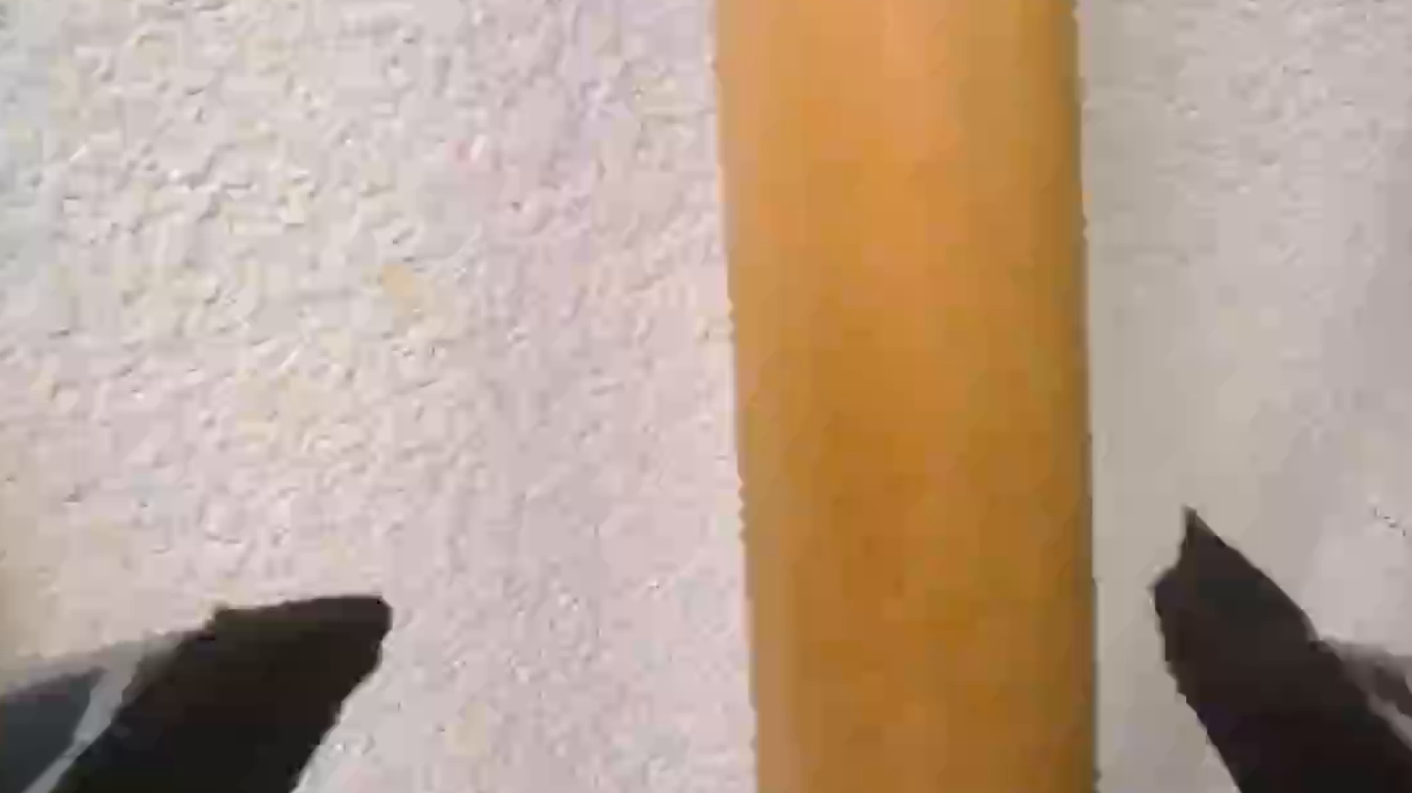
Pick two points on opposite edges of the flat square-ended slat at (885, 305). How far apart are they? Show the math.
Real size: about 2.8 cm
Endpoints: (731, 313), (1085, 295)
Size in pixels = sqrt((1085 - 731)^2 + (313 - 295)^2) = 354 px
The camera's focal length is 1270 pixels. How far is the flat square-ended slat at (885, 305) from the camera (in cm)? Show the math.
Distance = focal length * real size / size in pixels = 1270 * 2.8 / 354 = 10.0 cm
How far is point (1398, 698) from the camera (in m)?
0.09
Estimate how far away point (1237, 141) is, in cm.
22.1
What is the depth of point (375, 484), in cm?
19.9
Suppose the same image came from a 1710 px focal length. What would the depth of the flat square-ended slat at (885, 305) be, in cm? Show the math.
Distance = focal length * real size / size in pixels = 1710 * 2.8 / 354 = 13.5 cm
